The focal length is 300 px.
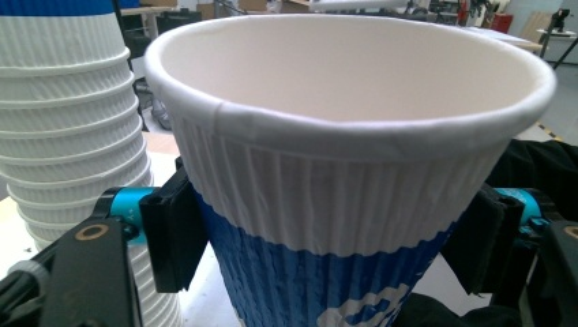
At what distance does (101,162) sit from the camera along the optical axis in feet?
0.54

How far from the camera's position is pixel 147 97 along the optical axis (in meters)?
2.50

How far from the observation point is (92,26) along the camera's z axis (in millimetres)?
143

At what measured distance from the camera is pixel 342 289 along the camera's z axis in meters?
0.07

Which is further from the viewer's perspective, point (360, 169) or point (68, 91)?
point (68, 91)

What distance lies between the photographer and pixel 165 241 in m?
0.07

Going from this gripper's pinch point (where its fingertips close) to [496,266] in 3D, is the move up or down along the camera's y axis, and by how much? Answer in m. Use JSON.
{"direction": "down", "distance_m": 0.018}

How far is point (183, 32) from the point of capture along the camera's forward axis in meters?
0.08

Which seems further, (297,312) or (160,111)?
(160,111)

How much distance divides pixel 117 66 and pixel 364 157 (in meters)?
0.17

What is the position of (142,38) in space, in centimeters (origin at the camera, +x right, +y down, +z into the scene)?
(-122.6, -103.9, 245.4)

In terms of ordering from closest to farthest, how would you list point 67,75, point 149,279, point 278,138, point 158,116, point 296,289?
point 278,138 → point 296,289 → point 67,75 → point 149,279 → point 158,116

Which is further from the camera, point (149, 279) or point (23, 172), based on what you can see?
point (149, 279)

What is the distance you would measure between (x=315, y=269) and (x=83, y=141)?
0.15 meters

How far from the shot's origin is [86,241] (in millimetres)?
62

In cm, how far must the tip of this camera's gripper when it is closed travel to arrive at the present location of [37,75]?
13.3

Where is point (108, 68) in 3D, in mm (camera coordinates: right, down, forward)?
(-95, -50, 154)

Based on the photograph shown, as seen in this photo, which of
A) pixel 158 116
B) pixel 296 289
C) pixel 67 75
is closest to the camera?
pixel 296 289

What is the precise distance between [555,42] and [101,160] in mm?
3403

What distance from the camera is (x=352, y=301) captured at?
68 millimetres

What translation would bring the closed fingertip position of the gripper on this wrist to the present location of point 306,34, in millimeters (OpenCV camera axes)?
(-3, -59, 4)

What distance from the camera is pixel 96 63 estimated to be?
0.481 ft

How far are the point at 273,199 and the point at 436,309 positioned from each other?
43.1 centimetres

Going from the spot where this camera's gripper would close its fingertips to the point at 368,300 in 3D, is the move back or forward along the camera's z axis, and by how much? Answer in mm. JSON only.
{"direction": "back", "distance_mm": 44}

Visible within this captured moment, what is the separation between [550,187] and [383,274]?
1.166ft

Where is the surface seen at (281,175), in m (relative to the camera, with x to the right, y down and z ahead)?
(-0.001, 0.002, 0.048)

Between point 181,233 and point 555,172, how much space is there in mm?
384
